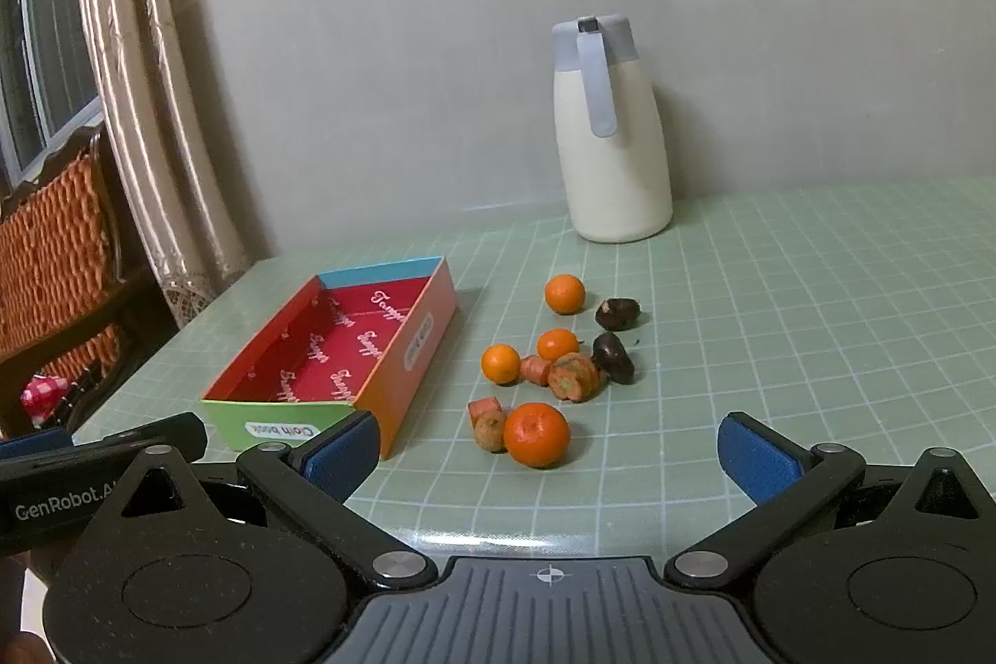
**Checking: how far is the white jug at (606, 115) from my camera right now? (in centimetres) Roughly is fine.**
49 cm.

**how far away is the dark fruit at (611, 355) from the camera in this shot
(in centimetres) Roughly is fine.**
37 cm.

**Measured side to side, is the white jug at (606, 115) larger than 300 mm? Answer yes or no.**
No.

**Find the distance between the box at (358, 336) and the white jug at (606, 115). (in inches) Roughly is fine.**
14 in.

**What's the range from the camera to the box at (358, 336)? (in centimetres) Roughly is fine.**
52 cm.

